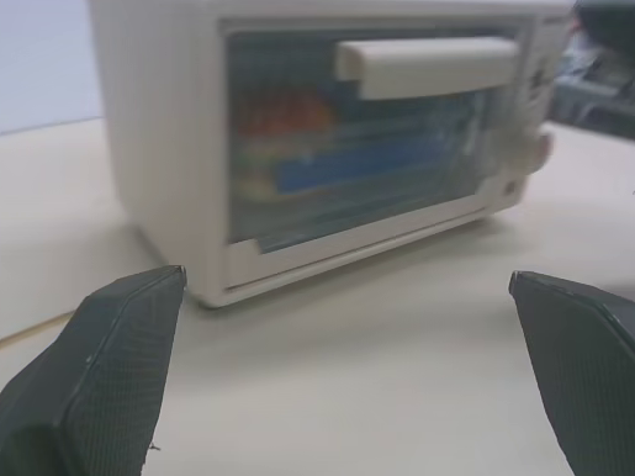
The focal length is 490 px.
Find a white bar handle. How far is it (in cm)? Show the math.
Pixel: (440, 65)
Edge pixels: (425, 39), (427, 96)
Span in the image = sqrt((427 - 425)^2 + (96 - 39)^2) = 57 px
True span: about 2.9 cm
Depth = focal length * true span / span in the image = 490 * 2.9 / 57 = 24.9 cm
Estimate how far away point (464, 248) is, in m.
0.38
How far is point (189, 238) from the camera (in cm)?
26.8
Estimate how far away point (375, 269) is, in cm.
35.0
